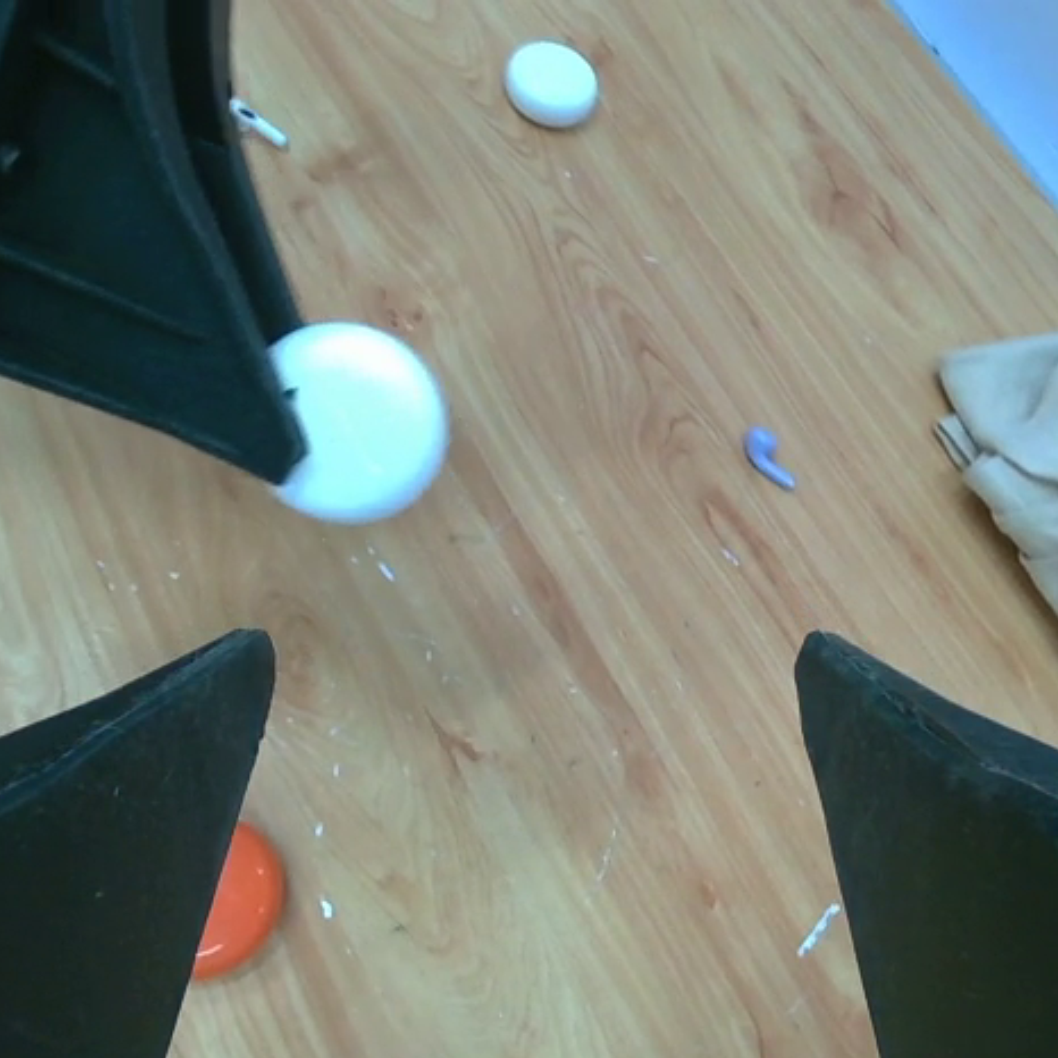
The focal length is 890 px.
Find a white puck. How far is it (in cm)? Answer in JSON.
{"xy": [550, 82], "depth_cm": 45.9}
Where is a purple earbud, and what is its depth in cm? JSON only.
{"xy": [766, 457], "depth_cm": 42.0}
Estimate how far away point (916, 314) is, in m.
0.492
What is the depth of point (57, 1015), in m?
0.089
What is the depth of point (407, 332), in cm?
40.0
